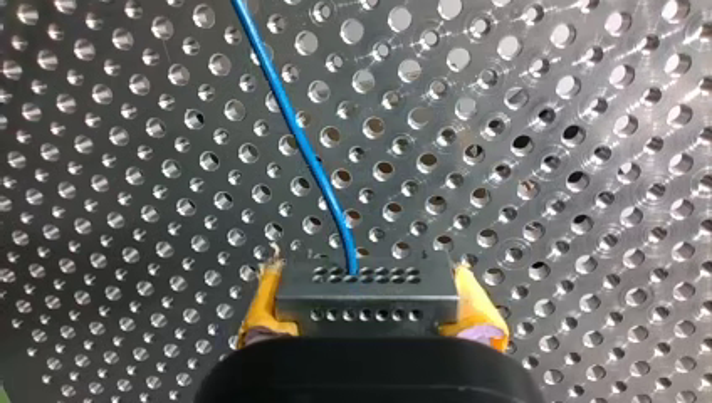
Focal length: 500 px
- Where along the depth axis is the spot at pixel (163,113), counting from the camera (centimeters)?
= 23.3
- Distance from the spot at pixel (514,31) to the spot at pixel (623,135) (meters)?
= 0.062
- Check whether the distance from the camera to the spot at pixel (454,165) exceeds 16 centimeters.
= yep
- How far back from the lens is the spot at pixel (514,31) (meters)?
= 0.199
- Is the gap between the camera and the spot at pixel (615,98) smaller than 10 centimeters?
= nope
